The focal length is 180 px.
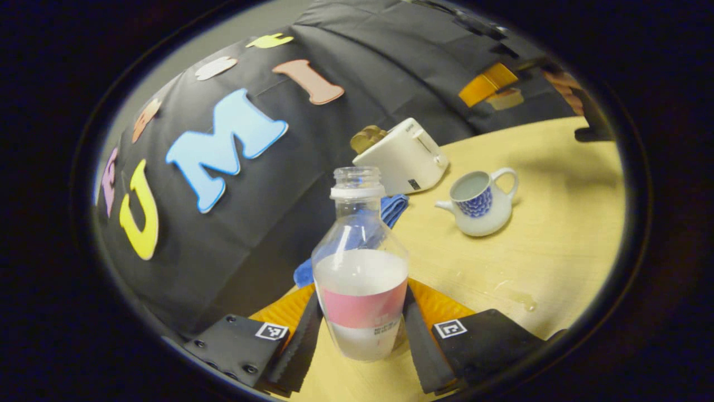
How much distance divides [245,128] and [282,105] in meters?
0.123

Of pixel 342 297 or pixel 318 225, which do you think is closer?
pixel 342 297

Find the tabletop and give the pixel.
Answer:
(558, 234)

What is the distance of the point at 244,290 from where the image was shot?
0.390m

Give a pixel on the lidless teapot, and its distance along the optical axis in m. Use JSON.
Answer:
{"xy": [479, 204], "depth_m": 0.173}

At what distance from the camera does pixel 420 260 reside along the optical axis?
24.3cm

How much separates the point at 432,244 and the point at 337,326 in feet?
0.681

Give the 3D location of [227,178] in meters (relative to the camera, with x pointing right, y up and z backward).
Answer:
(-0.331, 0.072, -0.361)

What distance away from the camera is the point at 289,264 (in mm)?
432

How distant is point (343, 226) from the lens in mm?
100

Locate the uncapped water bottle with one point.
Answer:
(360,268)

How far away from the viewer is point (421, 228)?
30.5 cm

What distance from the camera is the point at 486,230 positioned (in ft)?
0.587

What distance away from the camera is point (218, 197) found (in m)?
0.357

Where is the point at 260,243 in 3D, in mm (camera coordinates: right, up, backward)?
(-250, -118, -401)

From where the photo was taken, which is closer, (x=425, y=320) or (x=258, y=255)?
(x=425, y=320)

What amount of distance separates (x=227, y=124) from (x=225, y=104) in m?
0.092

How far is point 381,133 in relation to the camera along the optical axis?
1.233 feet

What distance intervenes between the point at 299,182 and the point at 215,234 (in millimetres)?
294

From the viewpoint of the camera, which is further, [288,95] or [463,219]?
[288,95]
